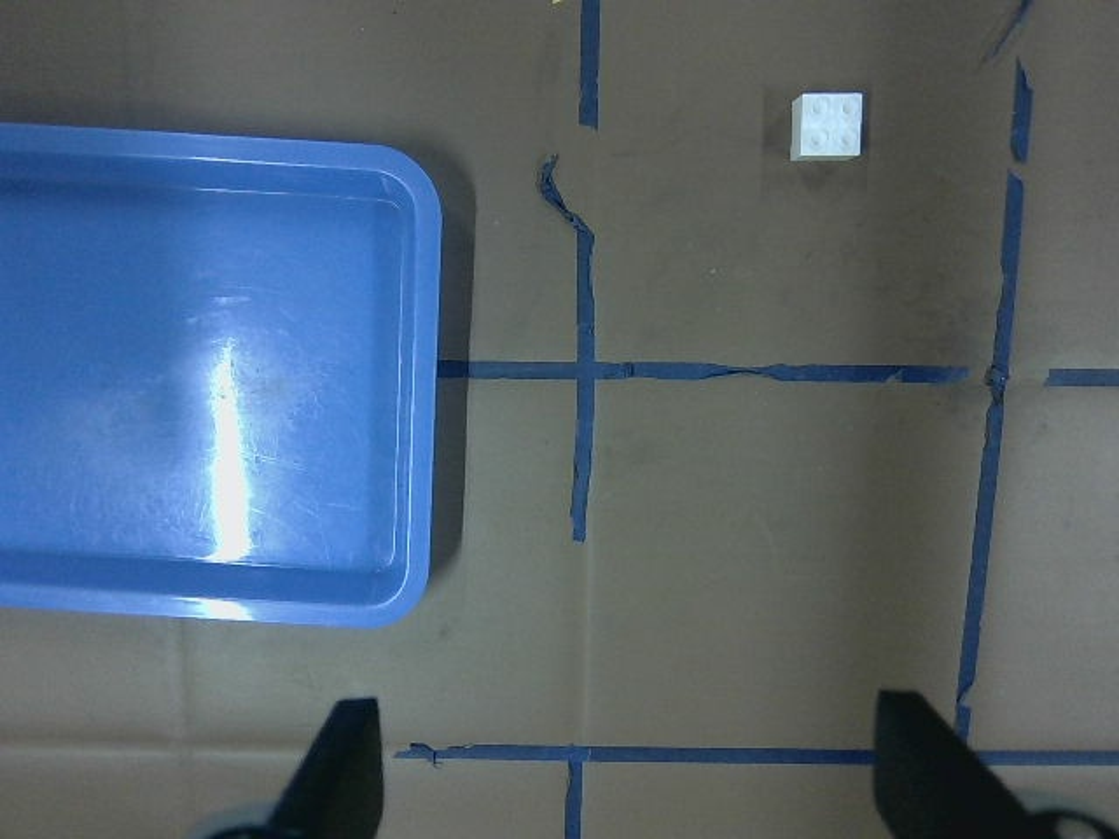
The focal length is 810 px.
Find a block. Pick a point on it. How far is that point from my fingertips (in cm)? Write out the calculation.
Where the fingertips would meet: pixel (622, 712), depth ≈ 16.0 cm
Block: pixel (826, 117), depth ≈ 42.5 cm
Ahead = object depth - fingertip depth = 42.5 - 16.0 = 26.5 cm
Right of the fingertips ≈ 12.6 cm
Down from the fingertips ≈ -21.6 cm
Straight-line distance = sqrt(ahead^2 + right^2 + down^2) = sqrt(26.5^2 + 12.6^2 + (-21.6)^2) = 36.4 cm
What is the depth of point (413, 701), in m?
0.499
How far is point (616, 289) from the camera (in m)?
0.460
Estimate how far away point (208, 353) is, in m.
0.465
